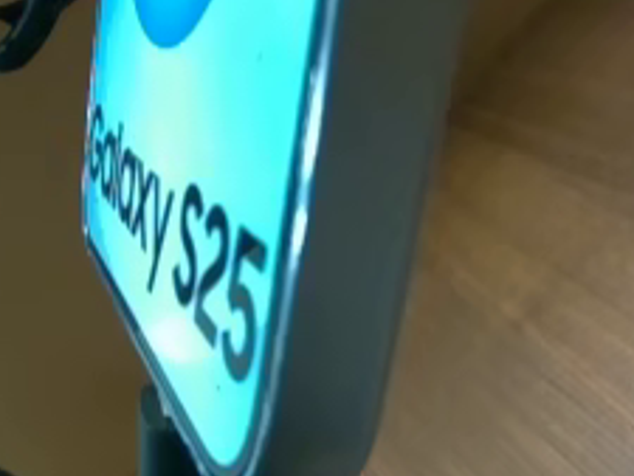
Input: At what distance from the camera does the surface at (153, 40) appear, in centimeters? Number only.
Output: 7.6
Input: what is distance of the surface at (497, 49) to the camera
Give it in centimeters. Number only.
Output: 82.8
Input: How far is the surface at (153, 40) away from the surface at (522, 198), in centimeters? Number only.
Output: 63.1
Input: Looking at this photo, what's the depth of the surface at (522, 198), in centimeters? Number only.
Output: 68.8
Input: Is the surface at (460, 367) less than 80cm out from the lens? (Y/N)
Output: Y
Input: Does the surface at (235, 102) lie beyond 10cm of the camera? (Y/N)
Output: N
